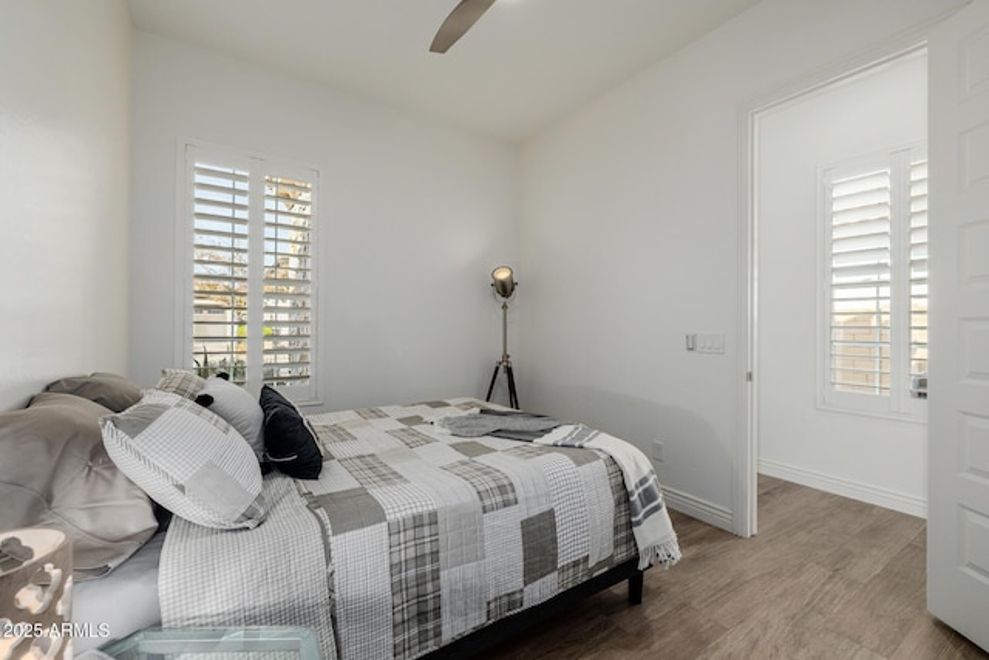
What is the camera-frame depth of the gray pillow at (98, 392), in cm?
156.8
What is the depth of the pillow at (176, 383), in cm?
178.0
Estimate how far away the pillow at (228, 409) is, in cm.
166.4
